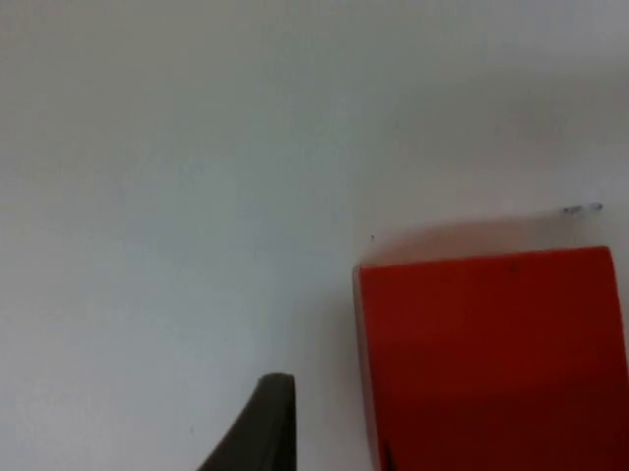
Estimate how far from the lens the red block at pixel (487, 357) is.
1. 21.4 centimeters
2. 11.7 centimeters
2
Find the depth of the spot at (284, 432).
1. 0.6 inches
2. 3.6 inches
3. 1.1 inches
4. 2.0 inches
2
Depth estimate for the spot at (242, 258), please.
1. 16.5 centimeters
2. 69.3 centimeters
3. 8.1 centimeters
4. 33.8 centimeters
1
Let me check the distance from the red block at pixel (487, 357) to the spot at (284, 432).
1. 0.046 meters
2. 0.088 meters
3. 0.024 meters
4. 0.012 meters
1
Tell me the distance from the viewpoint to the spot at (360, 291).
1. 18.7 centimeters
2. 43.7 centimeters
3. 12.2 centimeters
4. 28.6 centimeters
3
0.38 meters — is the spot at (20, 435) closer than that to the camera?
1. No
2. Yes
2
